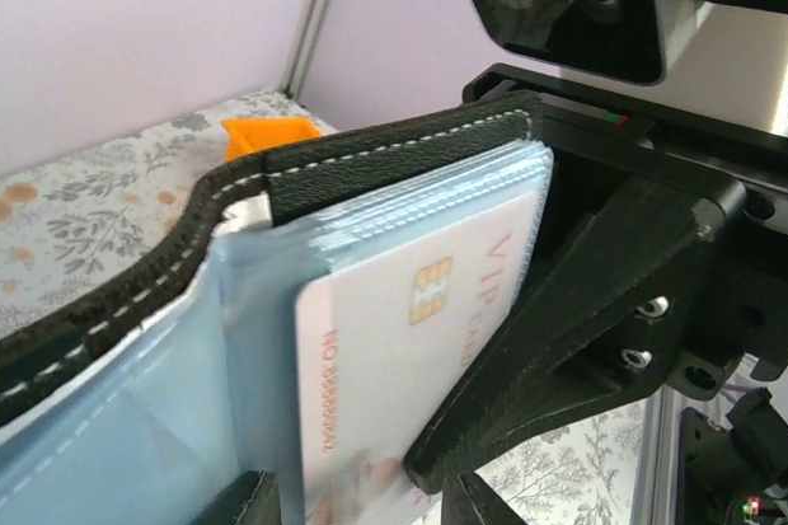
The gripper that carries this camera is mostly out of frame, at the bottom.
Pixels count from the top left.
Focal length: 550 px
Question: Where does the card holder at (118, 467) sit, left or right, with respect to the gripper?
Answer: Left

